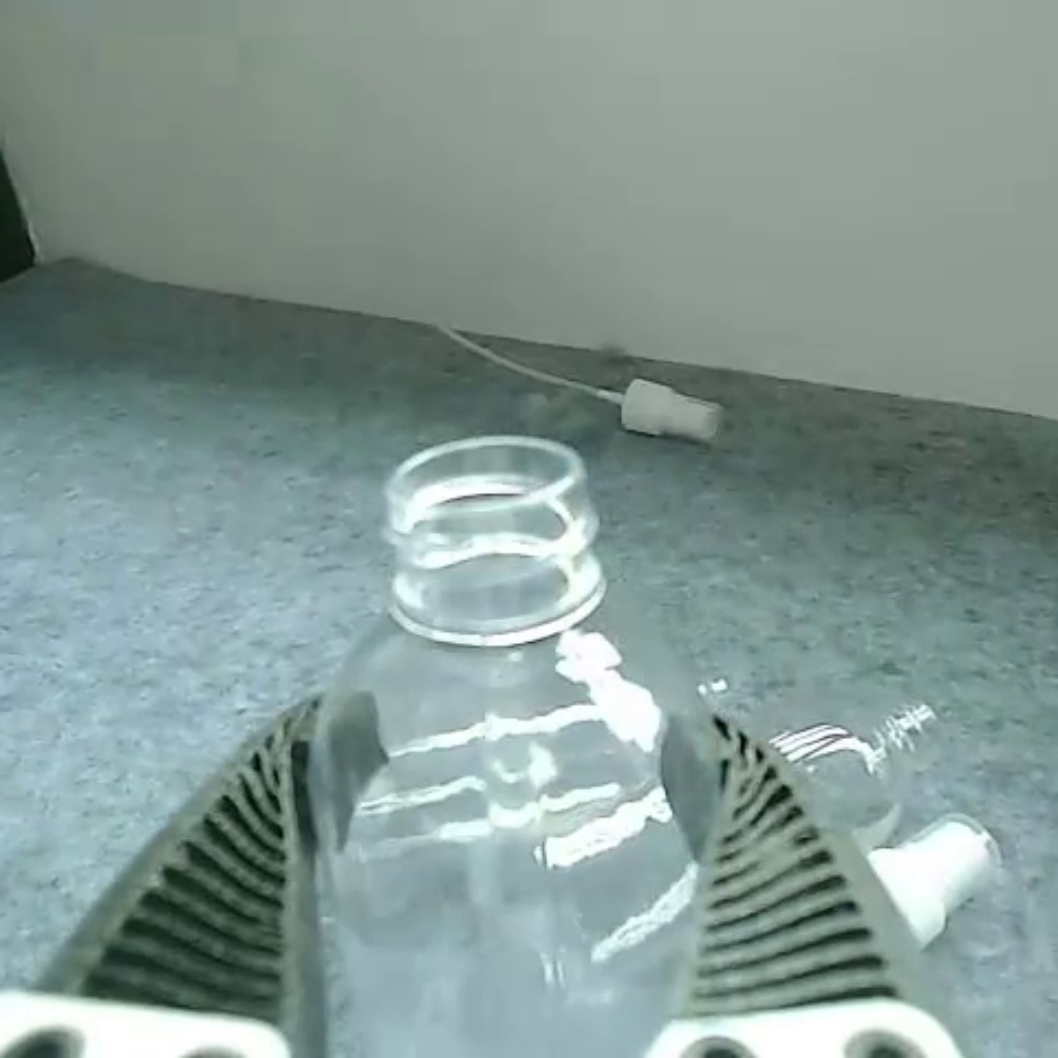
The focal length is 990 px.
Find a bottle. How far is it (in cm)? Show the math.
Pixel: (512, 750)
Endpoints: (311, 747), (713, 747)
Size in the image = 713 − 311 = 402 px
True size ≈ 4.4 cm
Depth = focal length × true size / size in the image = 990 × 4.4 / 402 = 10.8 cm
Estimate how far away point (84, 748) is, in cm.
30.2
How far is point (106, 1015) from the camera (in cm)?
7.2
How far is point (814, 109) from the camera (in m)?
0.415
